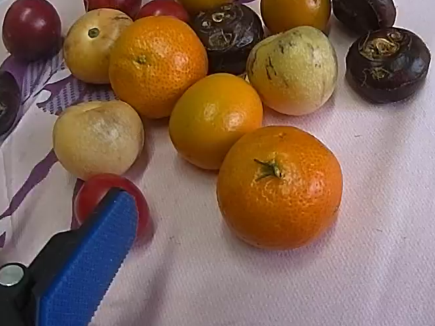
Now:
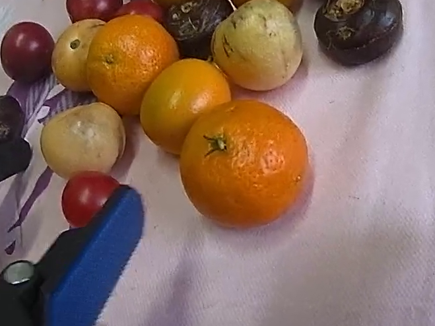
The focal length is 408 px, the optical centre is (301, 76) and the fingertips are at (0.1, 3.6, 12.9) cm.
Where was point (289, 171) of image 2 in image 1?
[331, 201]
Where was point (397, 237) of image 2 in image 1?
[416, 270]
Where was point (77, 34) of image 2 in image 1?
[97, 23]
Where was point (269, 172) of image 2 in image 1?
[316, 201]
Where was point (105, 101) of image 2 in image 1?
[126, 100]
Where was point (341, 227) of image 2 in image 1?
[365, 257]
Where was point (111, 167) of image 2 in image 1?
[127, 170]
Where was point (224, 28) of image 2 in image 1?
[268, 49]
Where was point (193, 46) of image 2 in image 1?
[222, 58]
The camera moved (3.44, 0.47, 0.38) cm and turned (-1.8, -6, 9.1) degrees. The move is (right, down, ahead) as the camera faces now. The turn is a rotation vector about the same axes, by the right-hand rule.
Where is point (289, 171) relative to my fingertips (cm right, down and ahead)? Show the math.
Match in image 1: (331, 201)
Lens distortion: small
Without the rotation = (331, 201) rotated by (1.8, 6, -9.1) degrees = (392, 179)
Parallax in x = 392 - 289 = 103 px
Pixels from centre = 392 - 301 = 91 px
Depth = (focal length * move right - pixels from centre * move ahead) / parallax = (408 * 3.44 - 91 * 0.38) / 103 = (1403.52 - 34.58) / 103 = 1368.94 / 103 = 13.3 cm
Right of the camera = (x - centre x) * depth / focal length = (289 - 301) * 13.3 / 408 = -0.4 cm
Down from the camera = (y - centre y) * depth / focal length = (171 - 76) * 13.3 / 408 = 3.1 cm
Offset = (right, down, depth) - fingertips = (-0.4, 3.1, 13.3) - (0.1, 3.6, 12.9) = (-0.5, -0.5, 0.4) cm
Would closing now pinch that exact spot? yes
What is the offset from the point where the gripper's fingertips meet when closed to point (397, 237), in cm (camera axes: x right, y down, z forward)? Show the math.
Match in image 1: (416, 270)
Lens distortion: too large to triangulate
Estimated depth ≈ 12.6 cm
Right of the camera ≈ 3.2 cm
Down from the camera ≈ 5.4 cm
Offset = (right, down, depth) - fingertips = (3.2, 5.4, 12.6) - (0.1, 3.6, 12.9) = (3.1, 1.8, -0.3) cm
Would closing now pinch that exact spot? maybe
